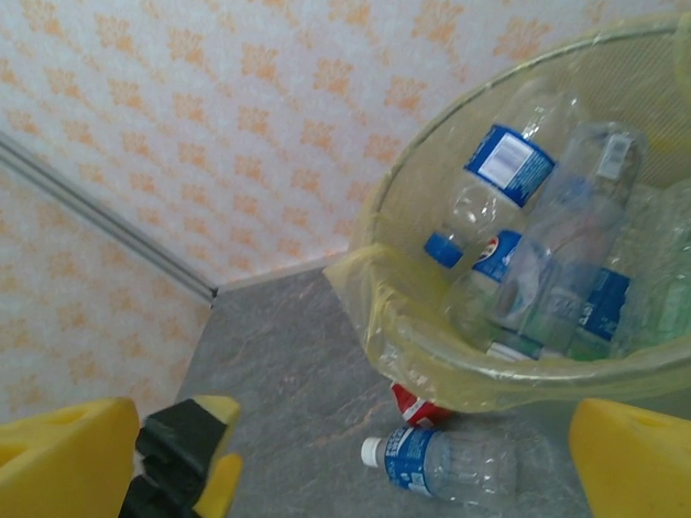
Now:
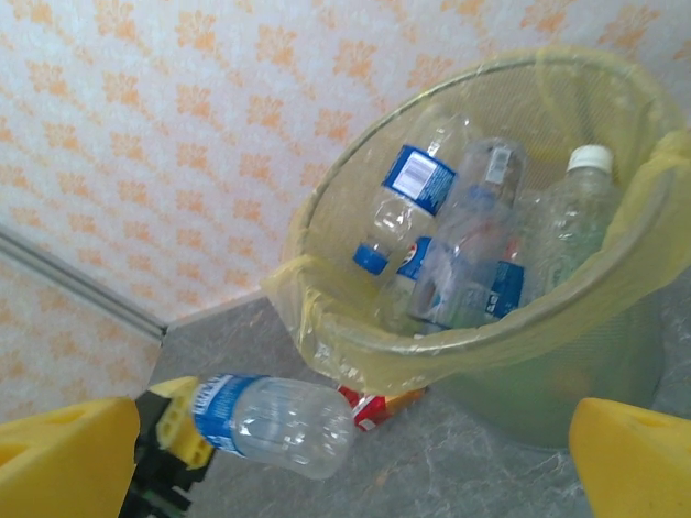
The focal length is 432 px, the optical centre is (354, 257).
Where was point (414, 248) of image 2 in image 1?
[495, 242]
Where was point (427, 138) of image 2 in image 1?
[523, 117]
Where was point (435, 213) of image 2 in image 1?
[523, 205]
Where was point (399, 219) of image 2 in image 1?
[483, 210]
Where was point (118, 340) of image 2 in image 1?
[171, 298]
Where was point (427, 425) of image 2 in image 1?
[482, 425]
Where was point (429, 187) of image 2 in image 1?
[521, 176]
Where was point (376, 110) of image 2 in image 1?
[455, 80]
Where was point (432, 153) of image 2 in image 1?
[528, 136]
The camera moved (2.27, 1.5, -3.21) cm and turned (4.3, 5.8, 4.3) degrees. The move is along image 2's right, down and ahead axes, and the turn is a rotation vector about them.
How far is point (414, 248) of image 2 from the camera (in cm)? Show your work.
Match in image 1: (495, 242)
Lens distortion: small
Corrected for the turn = (495, 242) rotated by (-4.3, -5.8, -4.3) degrees = (448, 266)
Shift in x = 448 - 414 = 34 px
Pixels from centre = 448 - 354 = 94 px
Depth = (focal length * move right - pixels from centre * move ahead) / shift = (432 * 2.27 - 94 * (-3.21)) / 34 = (980.64 - (-301.74)) / 34 = 1282.38 / 34 = 37.7 cm
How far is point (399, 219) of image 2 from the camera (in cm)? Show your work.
Match in image 1: (483, 210)
Lens distortion: small
Corrected for the turn = (483, 210) rotated by (-4.3, -5.8, -4.3) degrees = (433, 236)
Shift in x = 433 - 399 = 34 px
Pixels from centre = 433 - 354 = 79 px
Depth = (focal length * move right - pixels from centre * move ahead) / shift = (432 * 2.27 - 79 * (-3.21)) / 34 = (980.64 - (-253.59)) / 34 = 1234.23 / 34 = 36.3 cm
